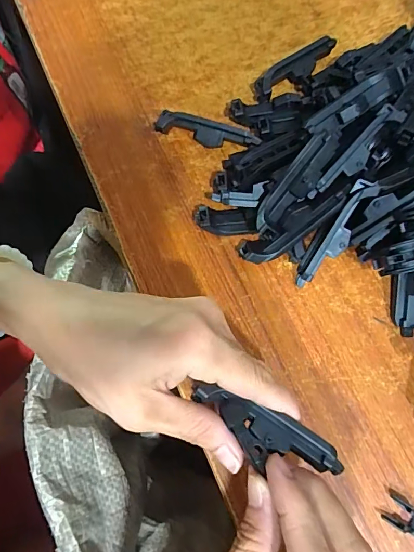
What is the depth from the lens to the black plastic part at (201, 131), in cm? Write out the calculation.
Edges: (158, 117), (259, 144)
Actual size across the view ≈ 7.6 cm
Size in pixels = sqrt((259 - 158)^2 + (144 - 117)^2) = 105 px
Focal length ≈ 390 px
Distance = focal length * actual size / size in pixels = 390 * 7.6 / 105 = 28.2 cm
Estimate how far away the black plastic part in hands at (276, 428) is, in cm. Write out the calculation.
Edges: (198, 381), (335, 475)
Actual size across the view ≈ 7.6 cm
Size in pixels = sqrt((335 - 198)^2 + (475 - 381)^2) = 166 px
Distance = focal length * actual size / size in pixels = 390 * 7.6 / 166 = 17.9 cm
